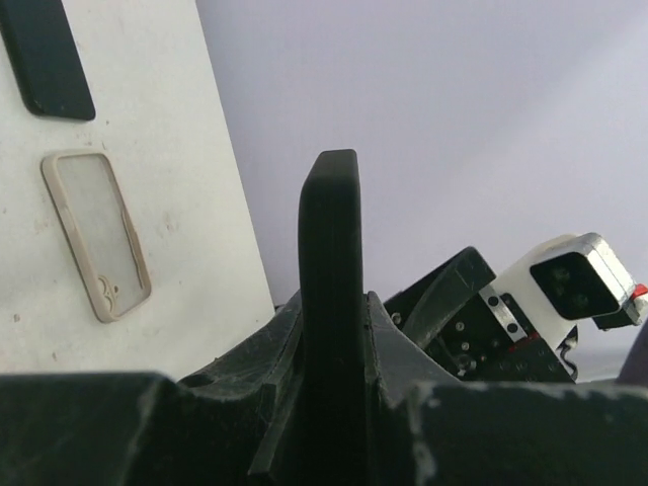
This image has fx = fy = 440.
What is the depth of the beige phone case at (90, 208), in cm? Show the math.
Real span ≈ 15.5 cm
Opposite edges: (69, 151), (129, 310)
Span in pixels = √((129 − 69)² + (310 − 151)²) = 170 px
Depth = focal length × real span / span in pixels = 440 × 15.5 / 170 = 40.1 cm
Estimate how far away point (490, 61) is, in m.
0.734
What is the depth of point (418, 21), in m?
0.726
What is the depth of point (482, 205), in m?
0.792
